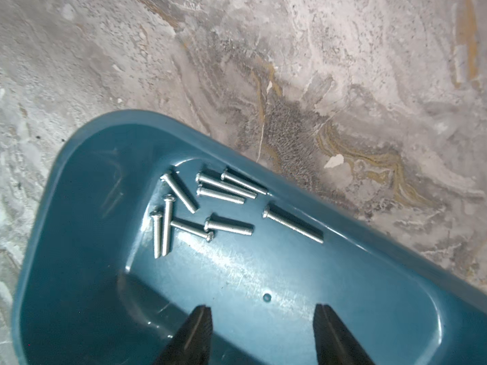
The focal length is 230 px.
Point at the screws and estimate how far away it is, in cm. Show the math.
Position in the image: (230, 227)
Edge pixels: (204, 223), (252, 228)
Apparent size = sqrt((252 - 204)**2 + (228 - 223)**2) = 48 px
Physical size ~ 3.4 cm
Depth = focal length * physical size / apparent size = 230 * 3.4 / 48 = 16.3 cm
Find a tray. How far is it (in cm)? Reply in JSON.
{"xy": [76, 303], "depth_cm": 14.6}
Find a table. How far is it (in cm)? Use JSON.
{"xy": [410, 75], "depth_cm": 13.5}
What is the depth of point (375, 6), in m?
0.134
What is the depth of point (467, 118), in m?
0.133
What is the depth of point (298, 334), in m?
0.164
